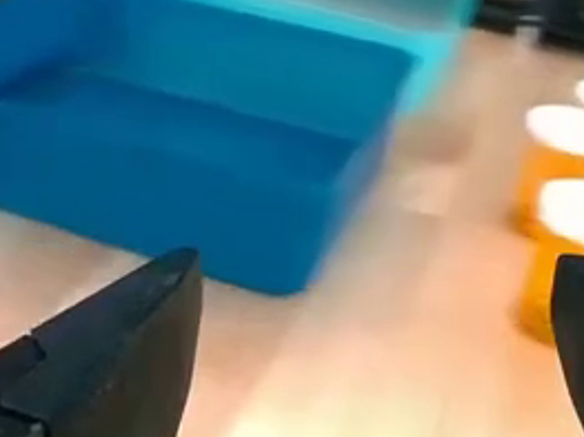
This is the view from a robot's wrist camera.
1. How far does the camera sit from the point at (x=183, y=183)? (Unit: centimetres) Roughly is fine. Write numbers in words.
thirty-one centimetres
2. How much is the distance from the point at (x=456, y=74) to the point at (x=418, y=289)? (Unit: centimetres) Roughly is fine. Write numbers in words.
thirty centimetres
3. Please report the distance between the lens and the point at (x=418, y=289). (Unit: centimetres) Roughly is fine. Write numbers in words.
thirty-five centimetres
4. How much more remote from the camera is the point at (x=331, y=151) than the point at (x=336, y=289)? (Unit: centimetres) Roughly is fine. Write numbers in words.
eleven centimetres
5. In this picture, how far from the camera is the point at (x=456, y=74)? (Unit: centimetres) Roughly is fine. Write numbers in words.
sixty centimetres
